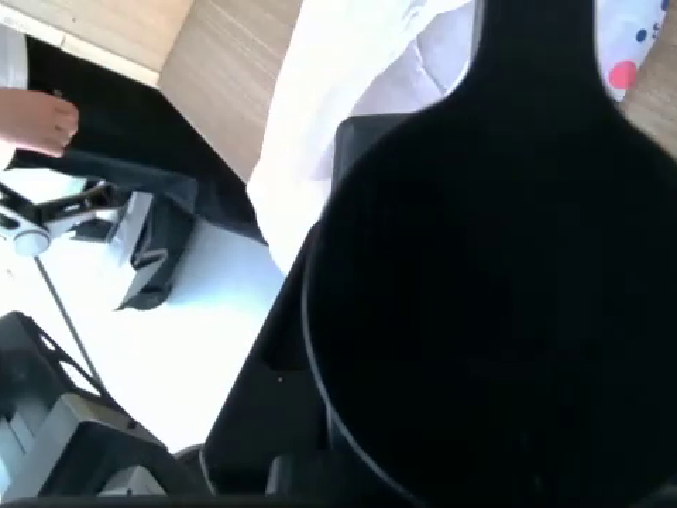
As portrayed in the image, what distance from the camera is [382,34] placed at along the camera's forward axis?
407 mm

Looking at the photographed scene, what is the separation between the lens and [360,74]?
41.4cm

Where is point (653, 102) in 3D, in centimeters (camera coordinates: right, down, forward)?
(22.2, -10.7, 30.6)

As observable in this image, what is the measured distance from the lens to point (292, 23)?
500 millimetres

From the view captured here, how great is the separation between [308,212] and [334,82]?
0.118 meters

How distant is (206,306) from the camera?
5.397ft

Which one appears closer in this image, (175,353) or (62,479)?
(62,479)

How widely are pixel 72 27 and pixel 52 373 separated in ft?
1.335

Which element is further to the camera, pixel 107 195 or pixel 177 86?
pixel 107 195

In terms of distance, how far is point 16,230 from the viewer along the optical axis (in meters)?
1.538

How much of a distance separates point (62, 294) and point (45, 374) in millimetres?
1982

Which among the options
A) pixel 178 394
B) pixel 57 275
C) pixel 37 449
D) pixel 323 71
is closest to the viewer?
pixel 323 71

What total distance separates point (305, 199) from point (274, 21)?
24.0 cm

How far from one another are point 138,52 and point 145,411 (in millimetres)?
1497

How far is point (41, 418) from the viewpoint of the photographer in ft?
1.743

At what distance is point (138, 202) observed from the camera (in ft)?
5.236

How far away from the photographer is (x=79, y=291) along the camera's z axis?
7.173 feet

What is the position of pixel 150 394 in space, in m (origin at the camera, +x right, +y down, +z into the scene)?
(-0.701, 0.525, 1.773)

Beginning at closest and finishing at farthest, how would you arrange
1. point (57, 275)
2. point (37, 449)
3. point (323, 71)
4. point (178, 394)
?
point (323, 71) → point (37, 449) → point (178, 394) → point (57, 275)

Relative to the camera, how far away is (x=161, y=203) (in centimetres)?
156.8

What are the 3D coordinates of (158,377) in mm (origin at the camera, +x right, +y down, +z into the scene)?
(-665, 458, 1760)

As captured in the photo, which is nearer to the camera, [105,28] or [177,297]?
[105,28]

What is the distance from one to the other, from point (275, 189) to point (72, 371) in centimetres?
36.4
